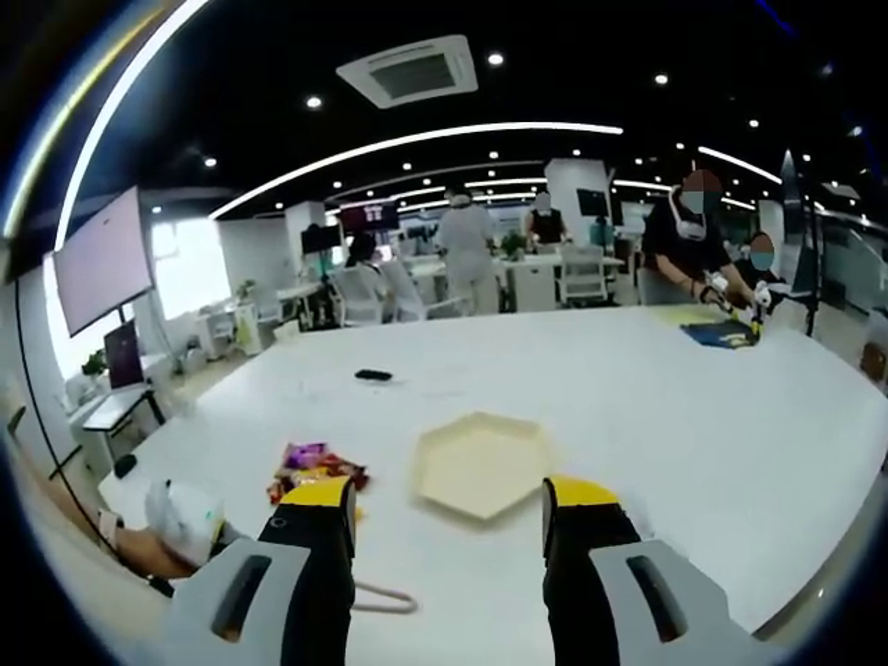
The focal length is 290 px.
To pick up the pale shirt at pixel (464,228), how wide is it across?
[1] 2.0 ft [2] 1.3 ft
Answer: [2]
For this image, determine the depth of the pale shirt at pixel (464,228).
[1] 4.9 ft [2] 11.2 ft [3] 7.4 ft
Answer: [3]
